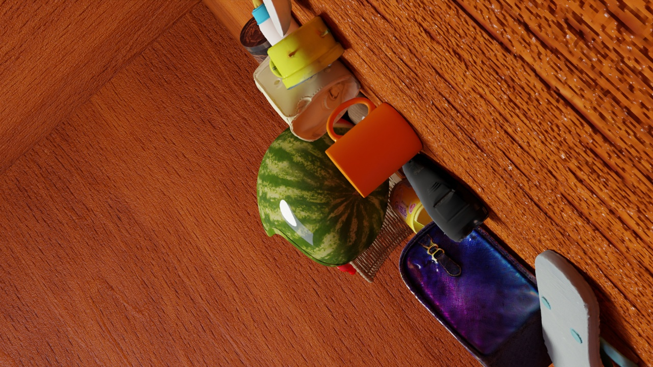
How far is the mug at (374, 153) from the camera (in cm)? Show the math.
Opposite edges: (338, 106), (395, 171)
Actual span ~ 11.0 cm
Span in the image = sqrt((395 - 338)**2 + (171 - 106)**2) = 86 px
Focal length ~ 470 px
Depth = focal length * actual span / span in the image = 470 * 11.0 / 86 = 60.1 cm
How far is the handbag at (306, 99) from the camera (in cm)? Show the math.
Opposite edges: (259, 65), (326, 132)
Actual span ~ 13.1 cm
Span in the image = sqrt((326 - 259)**2 + (132 - 65)**2) = 95 px
Depth = focal length * actual span / span in the image = 470 * 13.1 / 95 = 64.8 cm
